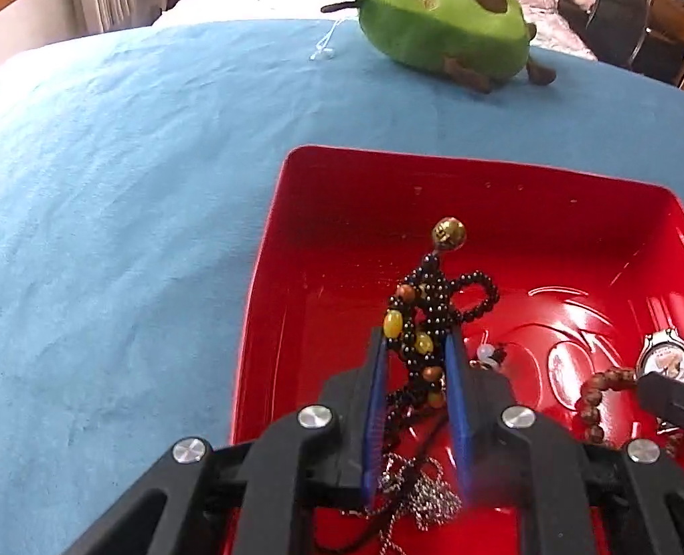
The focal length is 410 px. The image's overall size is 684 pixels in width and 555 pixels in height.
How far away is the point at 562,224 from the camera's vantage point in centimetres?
23.7

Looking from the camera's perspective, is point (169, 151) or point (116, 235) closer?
point (116, 235)

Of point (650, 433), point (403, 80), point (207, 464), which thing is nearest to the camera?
point (207, 464)

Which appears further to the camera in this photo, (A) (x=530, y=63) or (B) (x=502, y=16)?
(A) (x=530, y=63)

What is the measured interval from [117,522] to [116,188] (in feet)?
0.937

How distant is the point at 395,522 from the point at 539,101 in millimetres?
397

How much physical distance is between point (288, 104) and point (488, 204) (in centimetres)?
20.4

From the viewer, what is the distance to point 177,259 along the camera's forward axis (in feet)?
0.804

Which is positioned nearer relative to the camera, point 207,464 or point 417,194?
point 207,464

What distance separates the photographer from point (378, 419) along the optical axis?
0.279 ft

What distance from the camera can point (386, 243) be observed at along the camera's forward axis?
0.836ft

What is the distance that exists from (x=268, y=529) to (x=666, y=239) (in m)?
0.280

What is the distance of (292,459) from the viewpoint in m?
0.070

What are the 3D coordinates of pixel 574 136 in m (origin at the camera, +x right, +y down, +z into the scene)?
(0.218, -0.134, 0.330)

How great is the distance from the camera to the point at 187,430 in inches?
7.42

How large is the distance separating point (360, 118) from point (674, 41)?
215.1 centimetres

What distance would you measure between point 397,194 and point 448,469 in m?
0.150

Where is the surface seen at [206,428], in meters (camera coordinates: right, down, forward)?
(-0.070, 0.075, 0.190)

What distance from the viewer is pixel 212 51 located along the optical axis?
1.336 feet

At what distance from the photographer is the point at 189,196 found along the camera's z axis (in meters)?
0.275

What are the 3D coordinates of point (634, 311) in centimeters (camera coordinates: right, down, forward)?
(19.5, 2.7, 22.8)

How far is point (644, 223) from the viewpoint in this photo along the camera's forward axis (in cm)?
22.3

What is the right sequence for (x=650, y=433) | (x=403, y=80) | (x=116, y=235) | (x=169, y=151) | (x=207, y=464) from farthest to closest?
(x=403, y=80) → (x=169, y=151) → (x=116, y=235) → (x=650, y=433) → (x=207, y=464)
